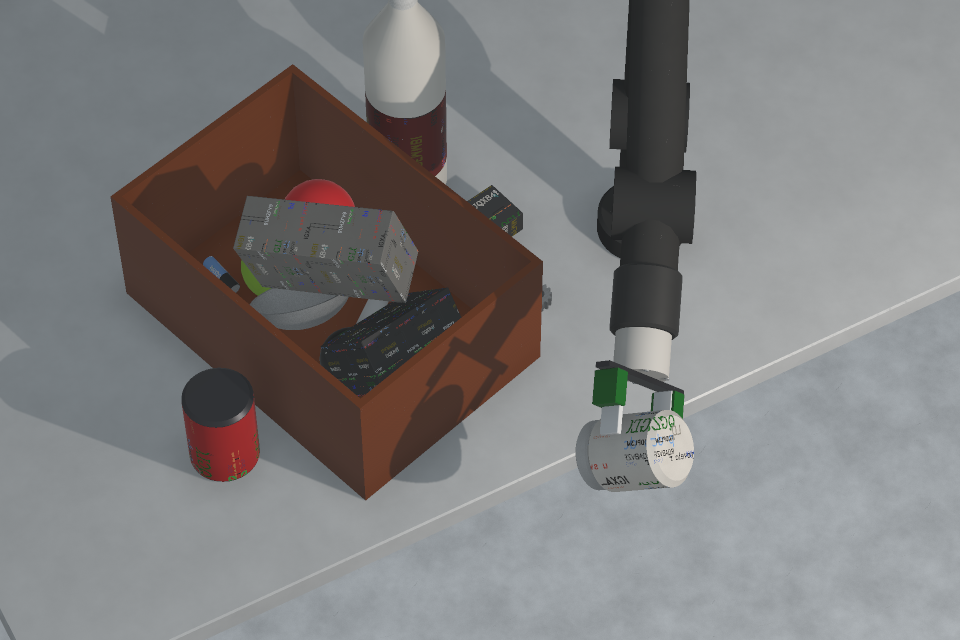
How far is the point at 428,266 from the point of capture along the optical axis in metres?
3.14

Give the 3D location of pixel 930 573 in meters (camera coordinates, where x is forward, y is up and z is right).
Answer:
(3.853, -0.341, 0.606)

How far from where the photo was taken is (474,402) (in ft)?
9.95

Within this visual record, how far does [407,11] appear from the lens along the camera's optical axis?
2.99 m

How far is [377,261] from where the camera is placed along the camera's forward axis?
2.88 m

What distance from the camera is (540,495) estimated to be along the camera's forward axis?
3.93 m

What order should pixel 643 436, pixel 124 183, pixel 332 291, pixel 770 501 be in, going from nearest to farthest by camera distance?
1. pixel 643 436
2. pixel 332 291
3. pixel 124 183
4. pixel 770 501

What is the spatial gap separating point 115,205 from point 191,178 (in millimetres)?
109

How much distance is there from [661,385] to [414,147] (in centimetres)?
45.8

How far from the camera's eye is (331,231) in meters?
2.91

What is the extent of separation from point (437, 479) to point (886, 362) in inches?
48.62

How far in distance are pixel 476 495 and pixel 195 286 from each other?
36.4 centimetres

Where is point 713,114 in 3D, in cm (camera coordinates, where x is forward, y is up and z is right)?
(328.9, 23.6, 26.8)

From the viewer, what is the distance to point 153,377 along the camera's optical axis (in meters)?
3.07

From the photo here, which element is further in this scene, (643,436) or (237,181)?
(237,181)

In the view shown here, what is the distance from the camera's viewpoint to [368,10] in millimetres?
3383

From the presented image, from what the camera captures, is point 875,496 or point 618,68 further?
point 875,496
